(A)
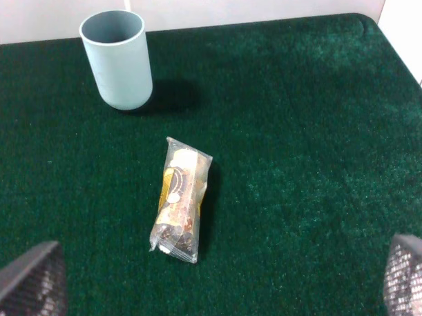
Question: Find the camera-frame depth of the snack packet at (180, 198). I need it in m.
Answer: Somewhere near 0.409 m.

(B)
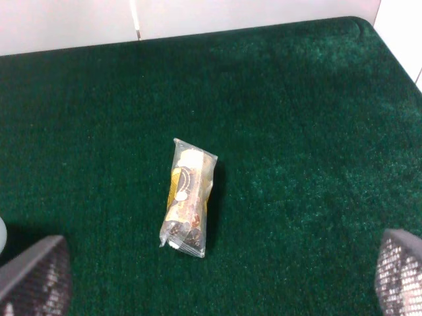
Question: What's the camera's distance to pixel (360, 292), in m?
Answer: I'd say 0.381 m.

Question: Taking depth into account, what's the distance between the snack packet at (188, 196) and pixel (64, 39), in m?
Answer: It's about 0.394 m.

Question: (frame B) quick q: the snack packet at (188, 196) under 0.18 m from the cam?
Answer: No

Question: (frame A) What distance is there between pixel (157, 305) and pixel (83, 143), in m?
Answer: roughly 0.220 m

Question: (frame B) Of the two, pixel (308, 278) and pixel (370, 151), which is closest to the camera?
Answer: It's pixel (308, 278).

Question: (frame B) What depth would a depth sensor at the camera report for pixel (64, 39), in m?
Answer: 0.651 m or so.

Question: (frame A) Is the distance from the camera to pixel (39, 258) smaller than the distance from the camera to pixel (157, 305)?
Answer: Yes

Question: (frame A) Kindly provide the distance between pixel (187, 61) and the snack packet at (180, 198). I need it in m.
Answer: They're about 0.266 m apart.

